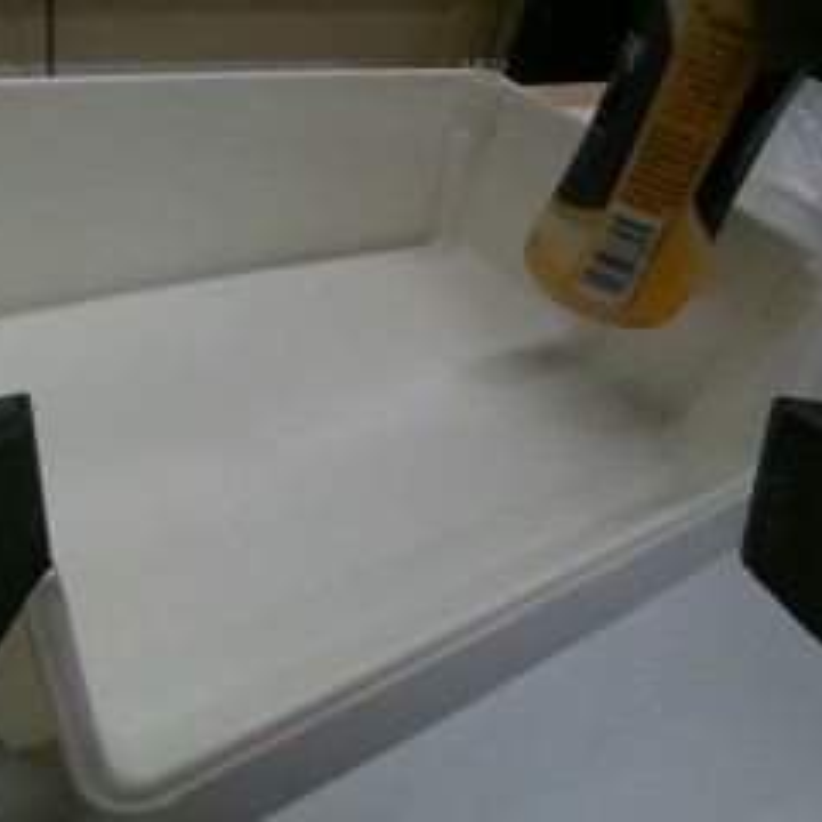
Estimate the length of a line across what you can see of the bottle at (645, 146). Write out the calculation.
True size: about 4.7 cm
Opposite edges: (595, 121), (733, 190)
Apparent size = sqrt((733 - 595)^2 + (190 - 121)^2) = 154 px
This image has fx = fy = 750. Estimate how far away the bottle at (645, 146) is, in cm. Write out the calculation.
Depth = focal length * true size / apparent size = 750 * 4.7 / 154 = 22.9 cm
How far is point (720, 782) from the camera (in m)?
0.189
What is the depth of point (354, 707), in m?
0.175
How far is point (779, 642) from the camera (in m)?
0.224
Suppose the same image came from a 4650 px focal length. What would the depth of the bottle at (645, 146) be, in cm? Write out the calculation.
Depth = focal length * true size / apparent size = 4650 * 4.7 / 154 = 141.9 cm
